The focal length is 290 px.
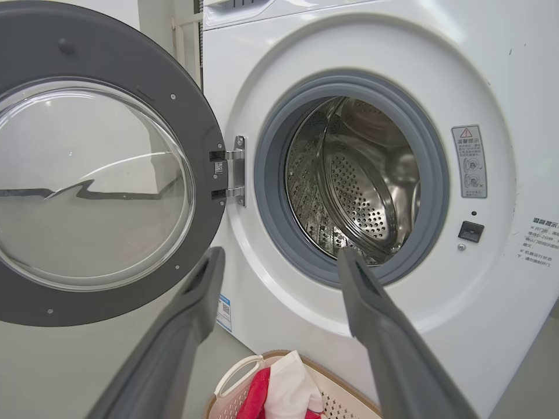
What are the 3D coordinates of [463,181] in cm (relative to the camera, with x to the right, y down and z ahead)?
(21.5, -3.2, 33.9)

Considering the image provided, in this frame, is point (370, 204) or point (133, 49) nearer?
point (133, 49)

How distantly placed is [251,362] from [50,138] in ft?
1.62

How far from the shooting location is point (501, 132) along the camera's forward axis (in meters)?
0.30

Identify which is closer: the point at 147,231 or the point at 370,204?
the point at 147,231

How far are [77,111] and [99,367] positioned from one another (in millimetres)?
583

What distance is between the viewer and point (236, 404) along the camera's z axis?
48.9 centimetres

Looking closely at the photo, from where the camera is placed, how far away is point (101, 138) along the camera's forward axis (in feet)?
1.28

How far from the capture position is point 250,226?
0.61 metres

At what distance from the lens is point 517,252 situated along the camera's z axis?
30.5 centimetres

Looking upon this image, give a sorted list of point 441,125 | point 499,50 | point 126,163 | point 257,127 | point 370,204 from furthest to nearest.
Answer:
point 370,204
point 257,127
point 126,163
point 441,125
point 499,50

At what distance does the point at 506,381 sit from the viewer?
0.34m

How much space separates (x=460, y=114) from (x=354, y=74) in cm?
14.3

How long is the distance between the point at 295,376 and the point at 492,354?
1.001 ft

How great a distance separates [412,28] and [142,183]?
1.391ft

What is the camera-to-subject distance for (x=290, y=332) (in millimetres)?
570

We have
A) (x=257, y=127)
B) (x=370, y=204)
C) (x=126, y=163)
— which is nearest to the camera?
(x=126, y=163)

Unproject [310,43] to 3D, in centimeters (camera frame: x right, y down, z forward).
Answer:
(4.3, -24.1, 41.0)

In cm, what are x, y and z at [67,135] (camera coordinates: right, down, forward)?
(-28.7, -10.0, 36.7)

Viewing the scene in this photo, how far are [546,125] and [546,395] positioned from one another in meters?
0.74

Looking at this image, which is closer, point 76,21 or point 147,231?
point 76,21

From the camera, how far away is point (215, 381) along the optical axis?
623 mm

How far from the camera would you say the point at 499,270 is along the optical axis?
320mm
